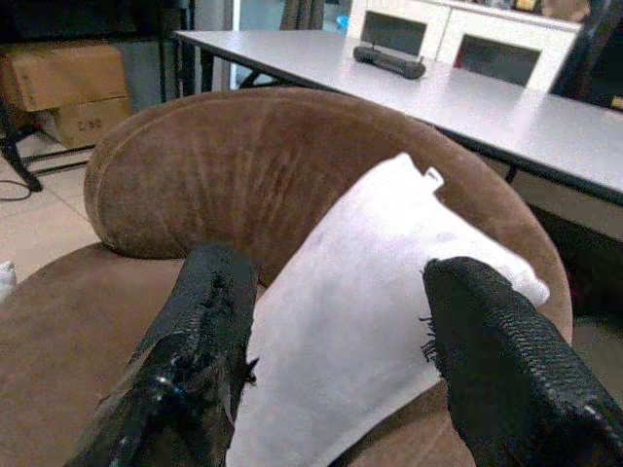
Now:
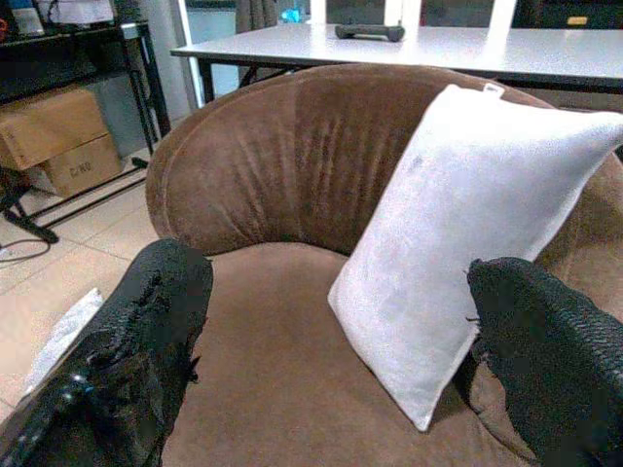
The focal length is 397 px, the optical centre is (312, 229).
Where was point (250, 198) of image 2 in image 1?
[192, 211]
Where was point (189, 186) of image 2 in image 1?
[126, 183]
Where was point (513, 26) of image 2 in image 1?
[552, 92]
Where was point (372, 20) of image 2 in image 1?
[408, 48]
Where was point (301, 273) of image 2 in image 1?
hidden
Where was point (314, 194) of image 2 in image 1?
[258, 224]
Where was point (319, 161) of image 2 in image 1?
[270, 191]
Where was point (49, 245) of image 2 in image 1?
[30, 193]
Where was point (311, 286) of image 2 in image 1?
hidden
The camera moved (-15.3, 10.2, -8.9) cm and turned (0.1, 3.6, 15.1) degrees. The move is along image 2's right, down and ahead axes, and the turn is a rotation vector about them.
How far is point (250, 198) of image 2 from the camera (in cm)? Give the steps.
In image 1: (192, 211)
Lens distortion: small
With the camera's turn undone = (192, 211) rotated by (-0.1, -3.6, -15.1) degrees = (164, 247)
Disparity in x = 164 − 250 = -86 px
Pixels from centre = 164 − 312 = -148 px
Depth = (focal length × move right − pixels from centre × move ahead) / disparity = (397 × (-15.3) − (-148) × (-8.9)) / (-86) = (-6074.1 − 1317.2) / (-86) = -7391.3 / (-86) = 85.9 cm
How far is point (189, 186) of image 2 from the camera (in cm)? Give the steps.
In image 1: (126, 183)
Lens distortion: small
With the camera's turn undone = (126, 183) rotated by (-0.1, -3.6, -15.1) degrees = (89, 237)
Disparity in x = 89 − 189 = -100 px
Pixels from centre = 89 − 312 = -223 px
Depth = (focal length × move right − pixels from centre × move ahead) / disparity = (397 × (-15.3) − (-223) × (-8.9)) / (-100) = (-6074.1 − 1984.7) / (-100) = -8058.8 / (-100) = 80.6 cm
